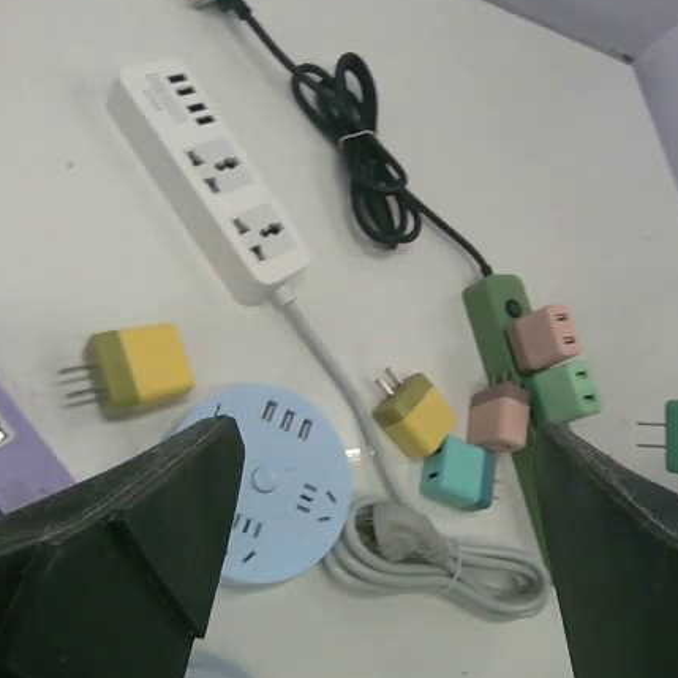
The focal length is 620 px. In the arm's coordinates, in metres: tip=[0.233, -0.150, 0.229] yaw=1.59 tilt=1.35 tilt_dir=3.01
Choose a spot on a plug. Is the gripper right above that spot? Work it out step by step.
Plug: at (414, 414)
Going straight down, the gripper lands at: (157, 533)
Gap right in the image ≈ 0.146 m
Gap up in the image ≈ 0.087 m
Image right, in the arm's axes = (cos(yaw), sin(yaw)) = (cos(1.59), sin(1.59)) = (-0.019, 1.000)
Image up, in the arm's axes = (-sin(yaw), cos(yaw)) = (-1.000, -0.019)
Move = gap right · image right + gap up · image up = 0.146 · (-0.019, 1.000) + 0.087 · (-1.000, -0.019) = (-0.090, 0.144) m
New position = tip + move = (0.233, -0.150) + (-0.090, 0.144) = (0.143, -0.006) m
Distance to move = √((-0.090)² + 0.144²) = 0.170 m
Lined up (within 0.02 m)? 0.170 ≥ 0.02, so no
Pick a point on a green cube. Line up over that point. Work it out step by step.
Green cube: at (565, 391)
Going straight down, the gripper lands at: (157, 533)
Gap right in the image ≈ 0.247 m
Gap up in the image ≈ 0.113 m
Image right, in the arm's axes = (cos(yaw), sin(yaw)) = (cos(1.59), sin(1.59)) = (-0.019, 1.000)
Image up, in the arm's axes = (-sin(yaw), cos(yaw)) = (-1.000, -0.019)
Move = gap right · image right + gap up · image up = 0.247 · (-0.019, 1.000) + 0.113 · (-1.000, -0.019) = (-0.118, 0.245) m
New position = tip + move = (0.233, -0.150) + (-0.118, 0.245) = (0.115, 0.095) m
Distance to move = √((-0.118)² + 0.245²) = 0.272 m
Lined up before moving (within 0.02 m)? 0.272 ≥ 0.02, so no
